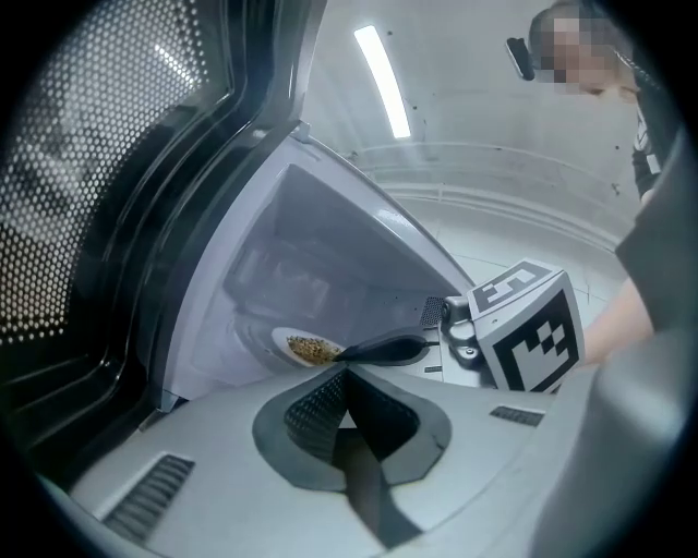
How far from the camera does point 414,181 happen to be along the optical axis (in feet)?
8.176

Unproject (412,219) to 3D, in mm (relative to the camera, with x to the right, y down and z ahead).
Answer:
(71, -65, 170)

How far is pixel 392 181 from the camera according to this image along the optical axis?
2648 mm

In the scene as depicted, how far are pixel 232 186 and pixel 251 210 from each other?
0.025 meters

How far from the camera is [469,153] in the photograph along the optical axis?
170.1 centimetres

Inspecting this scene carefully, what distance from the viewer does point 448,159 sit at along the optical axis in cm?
193.9

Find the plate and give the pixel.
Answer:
(308, 347)

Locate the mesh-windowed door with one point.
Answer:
(98,196)

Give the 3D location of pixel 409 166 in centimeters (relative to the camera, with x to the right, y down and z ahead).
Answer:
(100.2, -183.9, 231.2)

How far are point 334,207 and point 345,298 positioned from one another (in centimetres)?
29.7

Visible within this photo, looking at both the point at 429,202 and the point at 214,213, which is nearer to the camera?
the point at 214,213

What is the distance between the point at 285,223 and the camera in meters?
0.258

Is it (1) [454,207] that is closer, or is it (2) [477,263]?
(2) [477,263]

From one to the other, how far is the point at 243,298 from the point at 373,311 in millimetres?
288

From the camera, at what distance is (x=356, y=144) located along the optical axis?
229.8 centimetres

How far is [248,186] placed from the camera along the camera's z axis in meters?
0.099

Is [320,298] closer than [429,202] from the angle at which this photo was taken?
Yes

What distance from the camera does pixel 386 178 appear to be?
265.2cm
